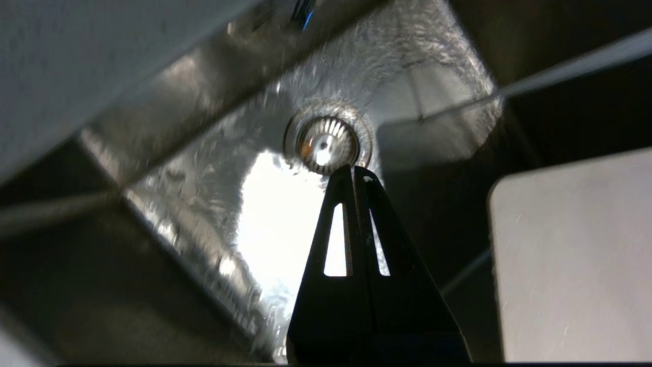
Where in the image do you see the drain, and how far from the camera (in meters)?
[326, 142], 0.428 meters

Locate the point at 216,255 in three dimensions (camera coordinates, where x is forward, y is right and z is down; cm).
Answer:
(41.8, -13.8, 8.5)

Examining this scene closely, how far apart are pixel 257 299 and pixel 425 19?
0.424m

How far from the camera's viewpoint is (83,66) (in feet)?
0.601

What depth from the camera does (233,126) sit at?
40.3 cm

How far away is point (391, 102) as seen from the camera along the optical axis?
436mm

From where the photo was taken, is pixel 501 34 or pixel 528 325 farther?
pixel 501 34

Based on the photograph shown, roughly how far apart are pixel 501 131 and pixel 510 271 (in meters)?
0.283

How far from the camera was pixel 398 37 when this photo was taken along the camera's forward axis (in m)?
0.423

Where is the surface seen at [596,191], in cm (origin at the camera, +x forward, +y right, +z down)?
(25.6, 21.2, 0.3)

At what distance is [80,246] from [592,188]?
17.27 inches

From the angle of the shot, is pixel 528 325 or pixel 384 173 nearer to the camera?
pixel 528 325

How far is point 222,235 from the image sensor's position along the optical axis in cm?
41.6

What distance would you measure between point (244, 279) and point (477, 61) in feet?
1.379

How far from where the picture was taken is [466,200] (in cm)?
47.1

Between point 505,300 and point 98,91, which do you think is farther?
point 505,300

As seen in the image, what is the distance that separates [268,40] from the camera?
396 mm

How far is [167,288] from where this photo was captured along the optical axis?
0.373 meters
